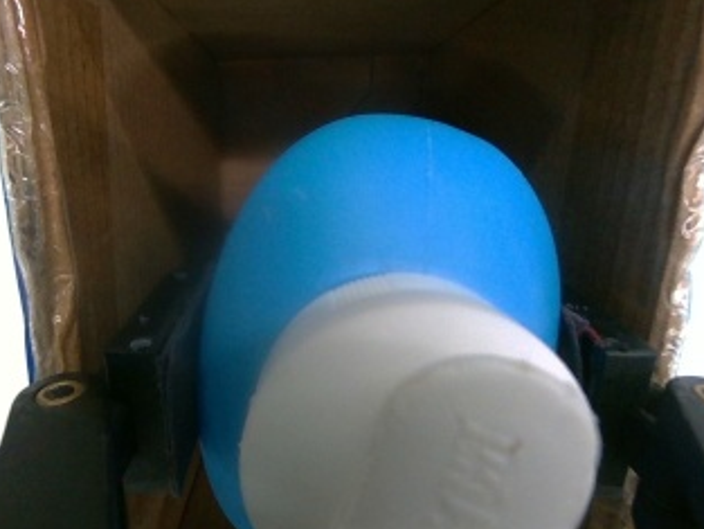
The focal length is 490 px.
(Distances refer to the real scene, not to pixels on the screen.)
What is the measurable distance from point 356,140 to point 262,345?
3.4 cm

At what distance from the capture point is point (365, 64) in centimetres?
22.9

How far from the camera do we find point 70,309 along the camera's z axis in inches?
2.83

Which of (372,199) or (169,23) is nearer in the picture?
(372,199)

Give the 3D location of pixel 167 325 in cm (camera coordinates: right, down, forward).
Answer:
(-2.8, 0.9, 7.1)

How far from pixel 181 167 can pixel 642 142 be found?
0.109 m

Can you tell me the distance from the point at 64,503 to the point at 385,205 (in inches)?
2.13

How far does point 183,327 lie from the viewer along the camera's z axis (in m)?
0.074

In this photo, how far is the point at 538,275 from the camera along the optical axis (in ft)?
0.263

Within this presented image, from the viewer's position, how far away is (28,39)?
0.062 metres

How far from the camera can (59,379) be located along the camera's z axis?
0.208ft

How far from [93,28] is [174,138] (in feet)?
0.144

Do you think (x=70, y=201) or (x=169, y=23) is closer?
(x=70, y=201)

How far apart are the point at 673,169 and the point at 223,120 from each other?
189 millimetres

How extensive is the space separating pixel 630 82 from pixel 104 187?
92 mm

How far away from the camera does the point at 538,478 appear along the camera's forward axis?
0.057 m

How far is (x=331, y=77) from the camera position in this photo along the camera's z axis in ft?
0.750

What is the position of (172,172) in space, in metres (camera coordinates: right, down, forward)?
(-0.046, -0.024, 0.121)

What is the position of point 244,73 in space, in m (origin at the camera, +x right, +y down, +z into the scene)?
(-0.051, -0.089, 0.224)

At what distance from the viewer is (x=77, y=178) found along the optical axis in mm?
75
